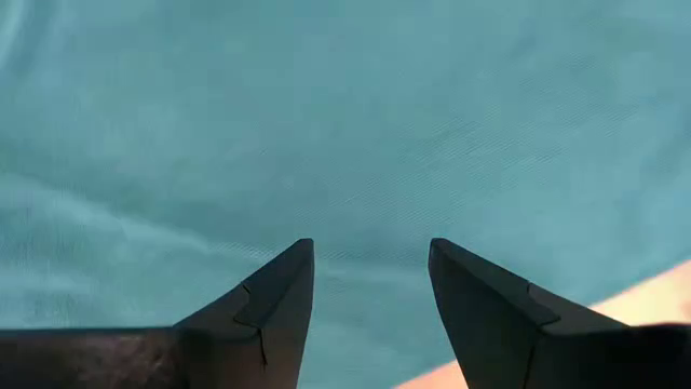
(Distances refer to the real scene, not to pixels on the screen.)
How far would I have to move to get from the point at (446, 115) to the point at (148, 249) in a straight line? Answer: Approximately 15.5 cm.
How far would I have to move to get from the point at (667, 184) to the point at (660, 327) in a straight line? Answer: Approximately 15.9 cm.
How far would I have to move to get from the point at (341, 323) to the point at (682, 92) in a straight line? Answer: Approximately 18.4 cm.
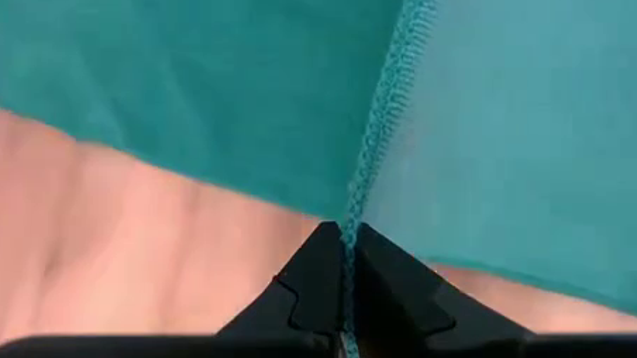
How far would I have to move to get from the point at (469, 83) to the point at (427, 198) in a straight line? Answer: Approximately 6.9 cm.
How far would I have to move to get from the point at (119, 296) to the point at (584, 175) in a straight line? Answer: Approximately 27.6 cm.
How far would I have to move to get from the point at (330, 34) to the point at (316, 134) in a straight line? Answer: Approximately 5.8 cm.
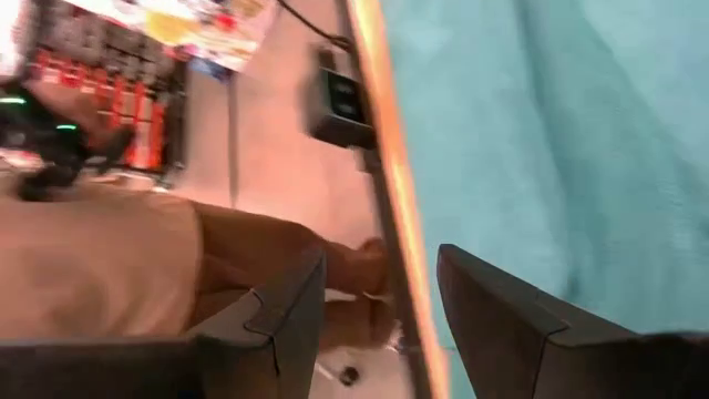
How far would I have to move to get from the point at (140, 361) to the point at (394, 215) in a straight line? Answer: Approximately 21.3 cm.
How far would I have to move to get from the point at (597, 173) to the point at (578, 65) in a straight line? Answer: Approximately 5.4 cm.
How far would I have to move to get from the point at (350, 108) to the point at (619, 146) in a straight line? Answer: Approximately 17.1 cm.
